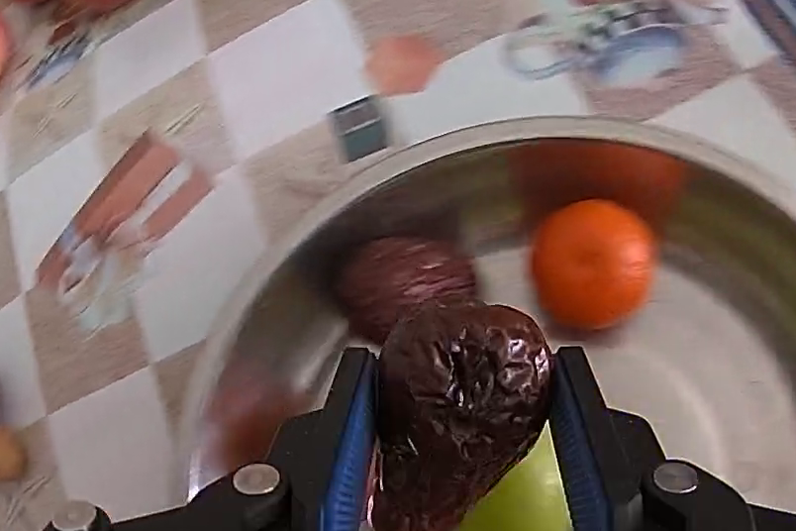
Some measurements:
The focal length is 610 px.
The tangerine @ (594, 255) wider than 0.6 inches?
yes
right or left: where does the metal bowl @ (764, 358) have to go to get to the dark wrinkled fruit @ (461, 402)?
left
Toward the metal bowl @ (764, 358): must the tangerine shift left or right in the frame?
right
To reach the metal bowl @ (764, 358), which is stationary, would the dark wrinkled fruit @ (461, 402) move closer to the camera or farther from the camera?
farther
